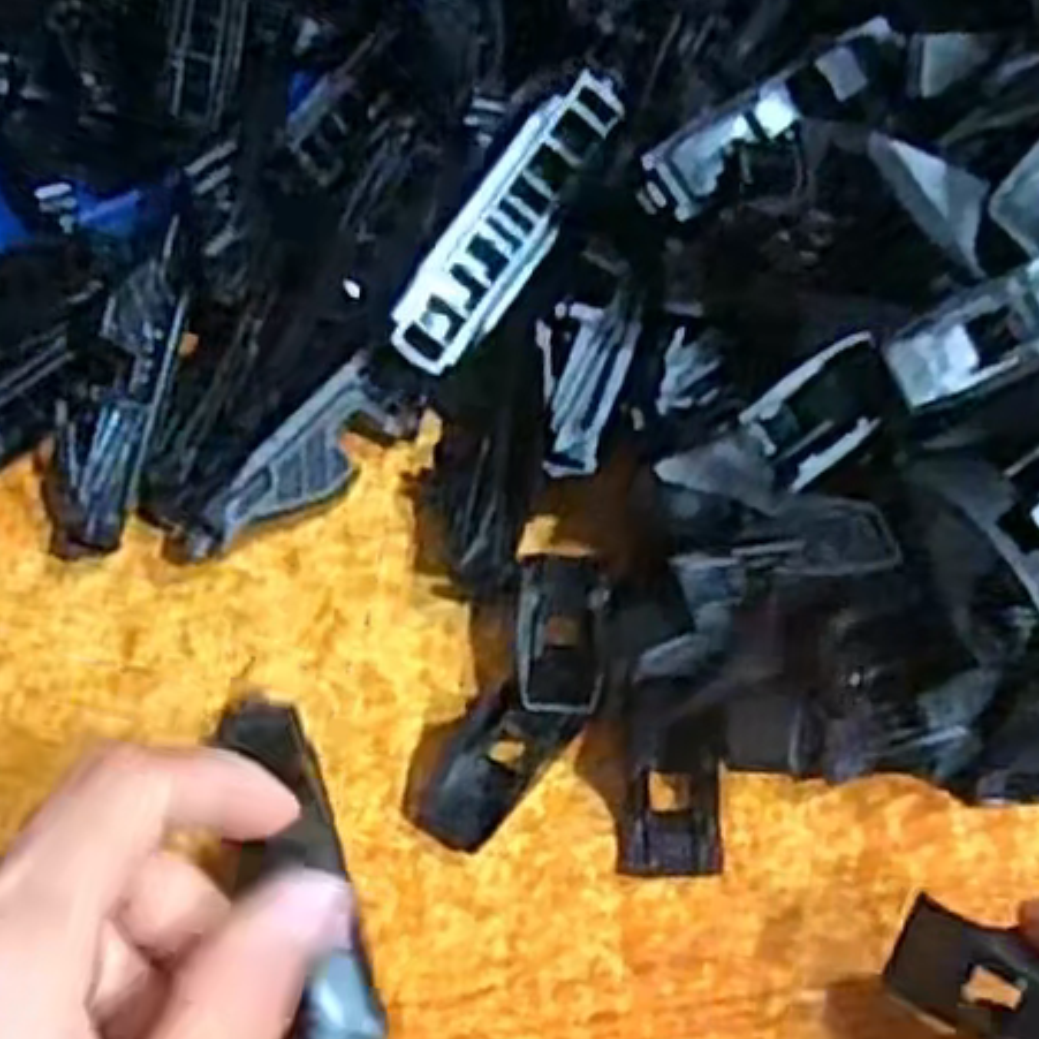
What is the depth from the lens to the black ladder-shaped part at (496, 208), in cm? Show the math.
Opposite edges: (613, 77), (408, 364)
Real span parallel to the image plane ≈ 7.8 cm
Span in pixels = sqrt((613 - 408)^2 + (364 - 77)^2) = 353 px
Focal length ≈ 1580 px
Distance from the camera = focal length * real span / span in pixels = 1580 * 7.8 / 353 = 34.9 cm
